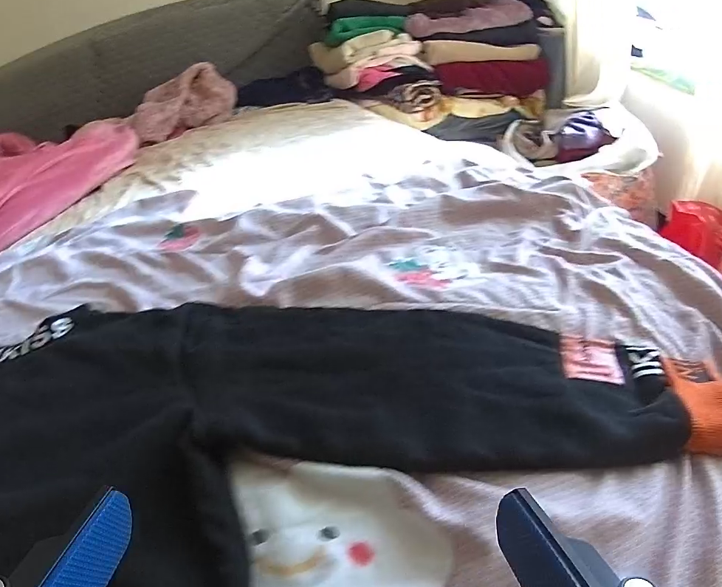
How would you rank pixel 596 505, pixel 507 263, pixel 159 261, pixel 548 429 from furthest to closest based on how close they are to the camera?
pixel 159 261
pixel 507 263
pixel 548 429
pixel 596 505

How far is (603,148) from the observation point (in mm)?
1298

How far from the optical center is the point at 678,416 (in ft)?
0.679

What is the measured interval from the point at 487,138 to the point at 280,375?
5.285 feet

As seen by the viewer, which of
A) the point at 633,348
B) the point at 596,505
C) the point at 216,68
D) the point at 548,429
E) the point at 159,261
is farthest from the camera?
the point at 216,68

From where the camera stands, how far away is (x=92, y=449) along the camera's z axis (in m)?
0.235

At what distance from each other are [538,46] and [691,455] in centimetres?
191.1

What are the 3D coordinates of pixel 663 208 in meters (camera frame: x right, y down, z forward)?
(1.107, -0.355, 1.377)

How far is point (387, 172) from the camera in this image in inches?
26.47

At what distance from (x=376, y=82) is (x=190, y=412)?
5.339ft

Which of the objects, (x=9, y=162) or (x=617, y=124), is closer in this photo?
(x=9, y=162)

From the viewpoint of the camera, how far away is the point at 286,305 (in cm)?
35.8

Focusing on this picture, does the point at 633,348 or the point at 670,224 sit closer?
the point at 633,348

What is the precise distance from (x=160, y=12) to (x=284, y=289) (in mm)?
2115

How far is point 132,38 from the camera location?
165.8cm

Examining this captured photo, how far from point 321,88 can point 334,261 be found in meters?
1.631

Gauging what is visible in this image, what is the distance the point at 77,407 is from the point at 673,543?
0.379m

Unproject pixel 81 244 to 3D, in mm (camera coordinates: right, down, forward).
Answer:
(-375, -80, 533)

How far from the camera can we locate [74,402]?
275 millimetres

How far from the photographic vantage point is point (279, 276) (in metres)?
0.403

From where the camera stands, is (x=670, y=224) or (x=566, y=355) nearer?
(x=566, y=355)

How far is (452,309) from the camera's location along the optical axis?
329 millimetres

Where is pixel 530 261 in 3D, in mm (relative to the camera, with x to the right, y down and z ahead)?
(155, -33, 397)
